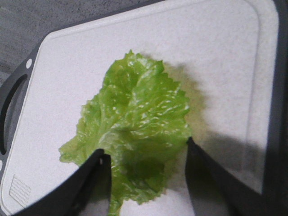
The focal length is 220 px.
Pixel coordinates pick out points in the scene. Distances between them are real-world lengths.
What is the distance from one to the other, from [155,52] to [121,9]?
0.261 feet

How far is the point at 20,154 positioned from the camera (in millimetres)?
277

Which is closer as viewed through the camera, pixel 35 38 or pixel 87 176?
pixel 87 176

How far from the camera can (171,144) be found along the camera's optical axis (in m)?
0.12

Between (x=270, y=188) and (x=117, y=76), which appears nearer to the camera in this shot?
(x=270, y=188)

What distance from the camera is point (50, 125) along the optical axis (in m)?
0.25

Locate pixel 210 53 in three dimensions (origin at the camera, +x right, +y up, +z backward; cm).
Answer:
(4.5, 3.3, -14.8)

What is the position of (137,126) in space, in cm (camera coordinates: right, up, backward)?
(-0.3, -1.4, -13.1)

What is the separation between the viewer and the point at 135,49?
197 millimetres

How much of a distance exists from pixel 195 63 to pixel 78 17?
196 mm

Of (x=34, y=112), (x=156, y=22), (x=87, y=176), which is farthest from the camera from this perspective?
(x=34, y=112)

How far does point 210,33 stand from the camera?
153 millimetres

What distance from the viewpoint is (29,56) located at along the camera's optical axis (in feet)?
1.09

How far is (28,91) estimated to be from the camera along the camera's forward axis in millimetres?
308

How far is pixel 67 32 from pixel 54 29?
4.2 centimetres

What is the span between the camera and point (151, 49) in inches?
7.25

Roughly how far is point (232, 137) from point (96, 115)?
9.1cm
